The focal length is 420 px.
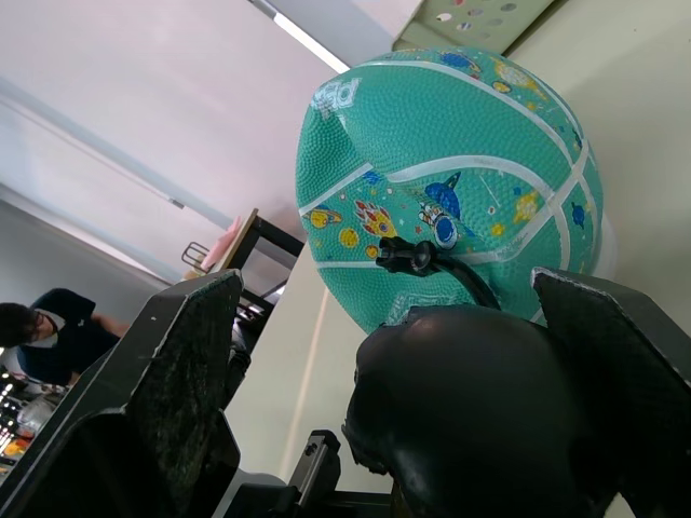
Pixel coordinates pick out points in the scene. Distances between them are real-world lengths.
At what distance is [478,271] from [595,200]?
0.194ft

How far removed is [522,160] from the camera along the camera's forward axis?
168 mm

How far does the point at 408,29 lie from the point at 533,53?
0.441ft

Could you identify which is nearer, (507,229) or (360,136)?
(507,229)

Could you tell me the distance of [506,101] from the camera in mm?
176

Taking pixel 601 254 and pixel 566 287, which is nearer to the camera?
pixel 566 287

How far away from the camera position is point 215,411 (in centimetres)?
8.1

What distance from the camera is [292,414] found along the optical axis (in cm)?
46.7

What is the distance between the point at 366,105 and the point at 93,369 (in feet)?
0.558

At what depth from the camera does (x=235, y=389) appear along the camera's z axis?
0.191 metres

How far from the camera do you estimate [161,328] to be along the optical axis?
2.54 inches

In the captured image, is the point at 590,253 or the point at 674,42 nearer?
the point at 590,253

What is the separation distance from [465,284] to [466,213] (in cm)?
3.8

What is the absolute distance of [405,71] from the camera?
19.1cm

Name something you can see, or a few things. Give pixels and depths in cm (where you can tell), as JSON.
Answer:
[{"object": "black fitting", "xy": [415, 257], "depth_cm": 21.6}, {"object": "black handle", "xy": [475, 422]}, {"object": "person", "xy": [43, 323]}]

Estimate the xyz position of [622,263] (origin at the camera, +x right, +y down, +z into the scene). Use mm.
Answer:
(141, 5, 216)

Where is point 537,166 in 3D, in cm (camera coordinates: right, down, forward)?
(7.6, -3.5, 16.9)

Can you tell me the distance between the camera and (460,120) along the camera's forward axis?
0.574 ft
